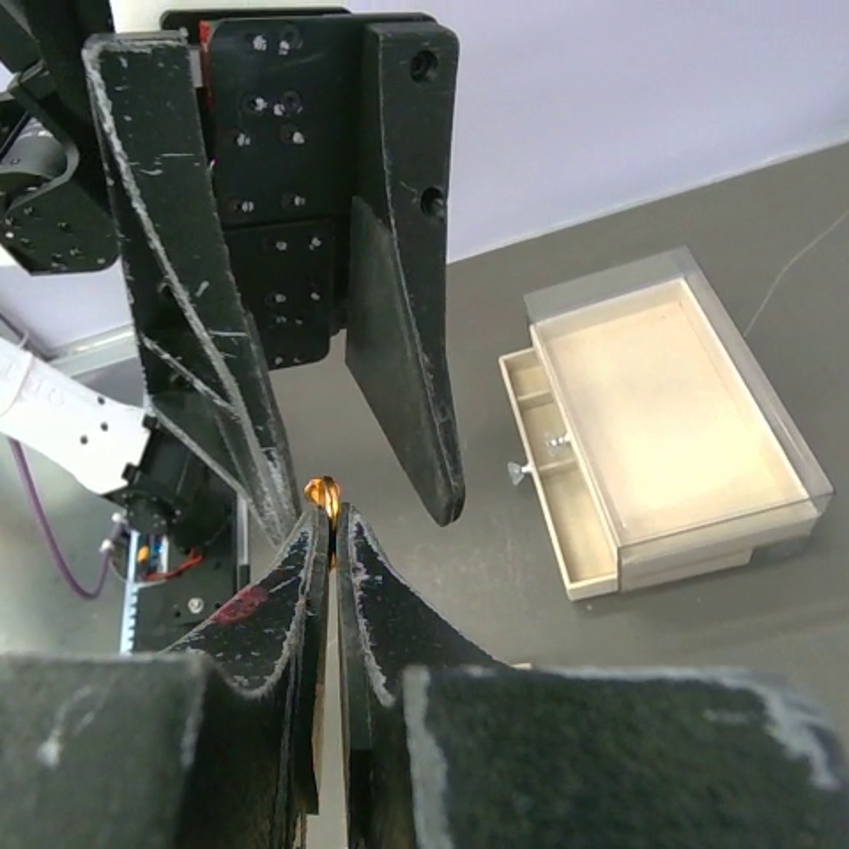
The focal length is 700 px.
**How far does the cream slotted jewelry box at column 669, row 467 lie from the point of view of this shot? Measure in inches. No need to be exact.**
21 inches

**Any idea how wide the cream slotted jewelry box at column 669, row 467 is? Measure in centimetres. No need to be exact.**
19 centimetres

